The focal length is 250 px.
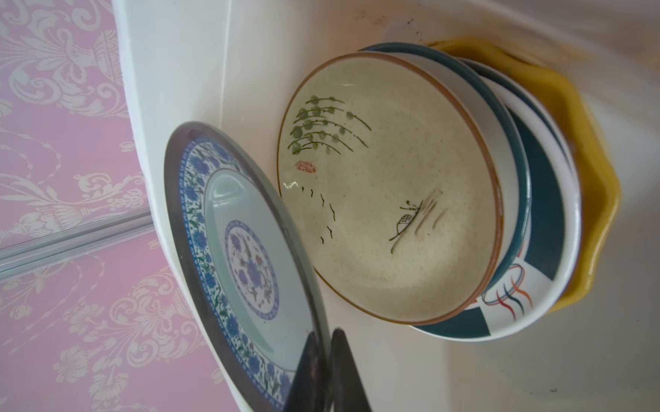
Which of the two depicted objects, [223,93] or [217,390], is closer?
[223,93]

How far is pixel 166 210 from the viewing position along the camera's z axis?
0.181 m

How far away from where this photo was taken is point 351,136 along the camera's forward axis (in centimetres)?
18.4

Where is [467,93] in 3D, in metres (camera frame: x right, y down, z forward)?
(0.066, -0.051, 0.121)

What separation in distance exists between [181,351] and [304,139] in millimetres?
456

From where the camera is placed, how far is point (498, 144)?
121 millimetres

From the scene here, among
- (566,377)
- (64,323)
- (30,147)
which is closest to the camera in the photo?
(566,377)

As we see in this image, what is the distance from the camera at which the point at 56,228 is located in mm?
453

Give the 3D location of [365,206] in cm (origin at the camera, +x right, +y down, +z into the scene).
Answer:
(2.8, 0.0, 19.9)

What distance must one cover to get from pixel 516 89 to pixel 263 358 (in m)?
0.190

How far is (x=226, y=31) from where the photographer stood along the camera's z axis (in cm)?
13.5

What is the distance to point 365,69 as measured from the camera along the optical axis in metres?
0.148

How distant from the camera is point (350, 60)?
149mm

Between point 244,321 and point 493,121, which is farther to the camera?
point 244,321

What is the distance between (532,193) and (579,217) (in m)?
0.021

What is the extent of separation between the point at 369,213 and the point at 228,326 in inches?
4.97

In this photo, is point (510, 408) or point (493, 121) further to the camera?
point (510, 408)

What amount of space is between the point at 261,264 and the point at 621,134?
206mm

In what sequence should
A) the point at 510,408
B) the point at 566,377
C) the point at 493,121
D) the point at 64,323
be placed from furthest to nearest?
the point at 64,323 > the point at 510,408 > the point at 566,377 > the point at 493,121

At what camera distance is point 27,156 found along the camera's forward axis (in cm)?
35.5

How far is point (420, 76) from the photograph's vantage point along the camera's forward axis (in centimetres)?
13.0

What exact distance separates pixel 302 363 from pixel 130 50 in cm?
15.1

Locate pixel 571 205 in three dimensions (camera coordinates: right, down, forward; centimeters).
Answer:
(11.2, 0.0, 11.9)
